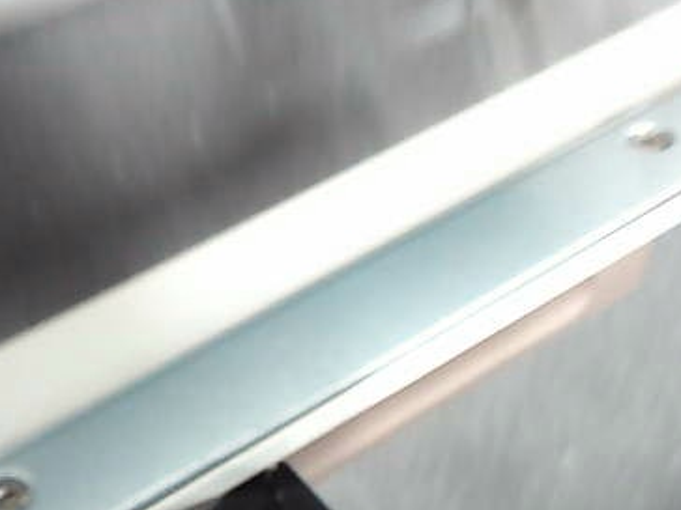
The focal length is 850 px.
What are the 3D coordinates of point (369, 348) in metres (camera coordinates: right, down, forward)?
(0.004, 0.014, 0.125)

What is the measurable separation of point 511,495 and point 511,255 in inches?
5.54

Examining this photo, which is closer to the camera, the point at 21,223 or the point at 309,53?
the point at 21,223

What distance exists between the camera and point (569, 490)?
25.9 centimetres

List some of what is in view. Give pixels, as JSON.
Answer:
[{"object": "handle", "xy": [494, 352]}]

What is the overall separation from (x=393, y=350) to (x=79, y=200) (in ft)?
0.452

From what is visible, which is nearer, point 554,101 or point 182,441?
point 182,441

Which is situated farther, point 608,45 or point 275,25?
point 275,25

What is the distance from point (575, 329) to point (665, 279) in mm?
38

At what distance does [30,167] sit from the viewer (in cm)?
23.6

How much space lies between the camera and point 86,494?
0.112 m

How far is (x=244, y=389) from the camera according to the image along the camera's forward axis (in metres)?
0.121

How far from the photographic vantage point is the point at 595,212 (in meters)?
0.139

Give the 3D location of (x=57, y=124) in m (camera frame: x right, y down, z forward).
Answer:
(-0.082, -0.038, 0.244)

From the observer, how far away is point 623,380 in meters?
0.275

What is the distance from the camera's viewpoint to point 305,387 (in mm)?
121

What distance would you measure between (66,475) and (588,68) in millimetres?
117

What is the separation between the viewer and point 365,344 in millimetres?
125
